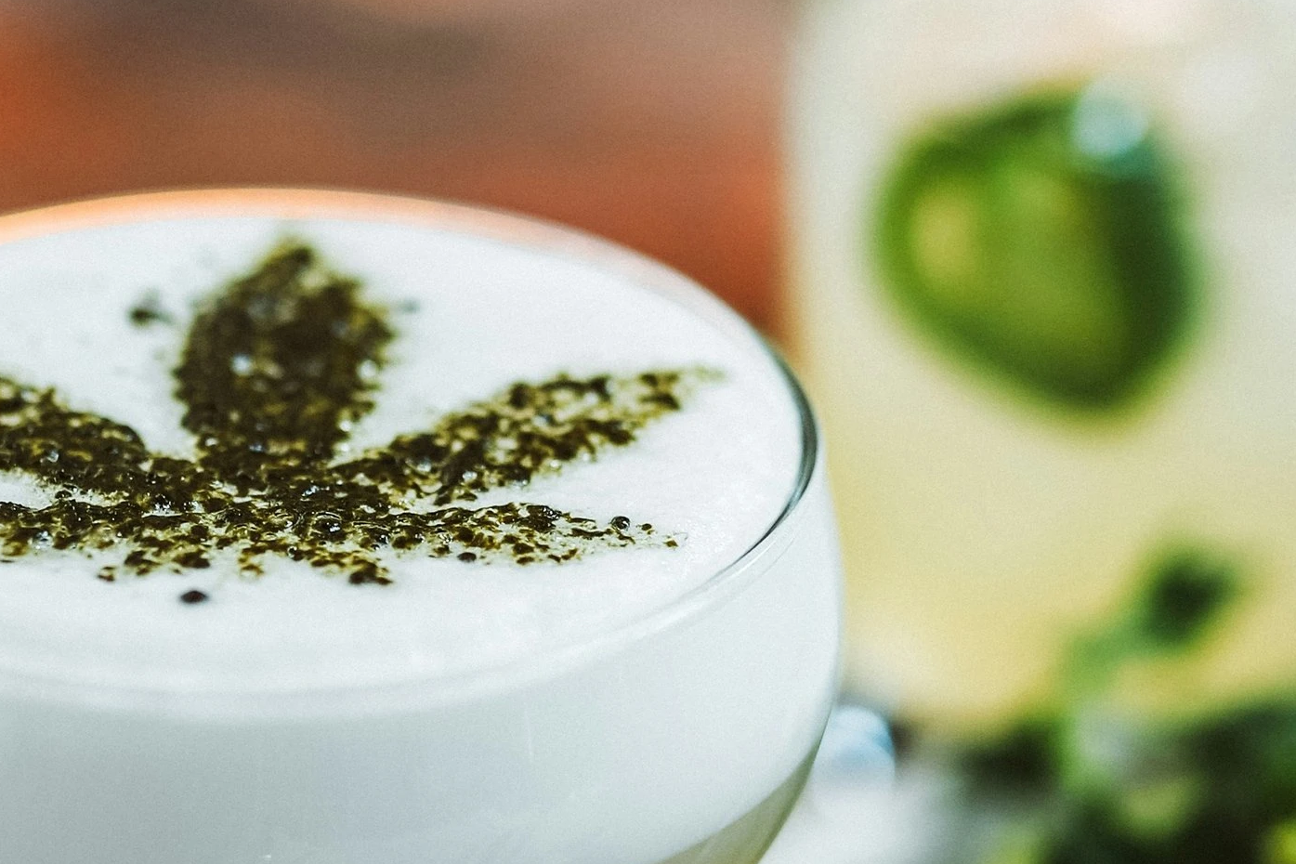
grip width for the green jalapeño slice (centimetres) = 3
farther of the pale yellow drink in highball glass and the white foam layer = pale yellow drink in highball glass
